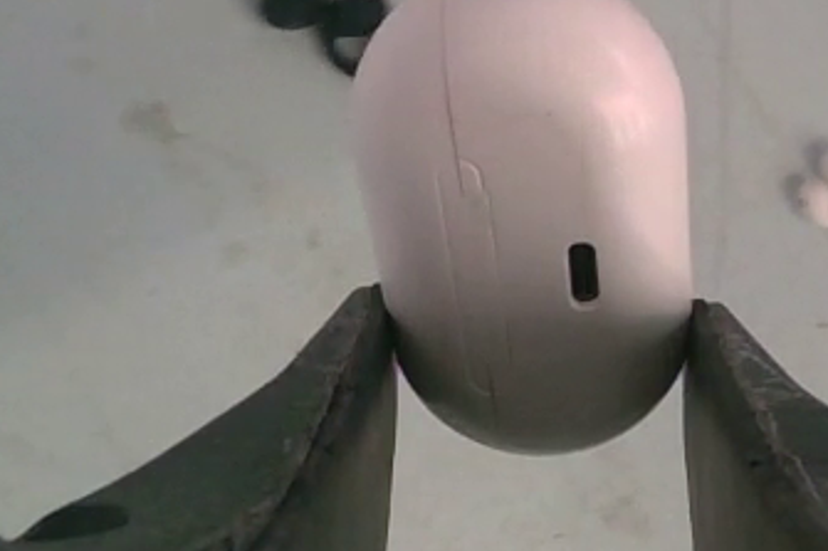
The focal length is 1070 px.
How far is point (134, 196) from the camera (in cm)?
27.4
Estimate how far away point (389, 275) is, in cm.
12.8
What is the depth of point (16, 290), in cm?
25.9
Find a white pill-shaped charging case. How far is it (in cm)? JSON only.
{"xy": [520, 97], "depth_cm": 11.5}
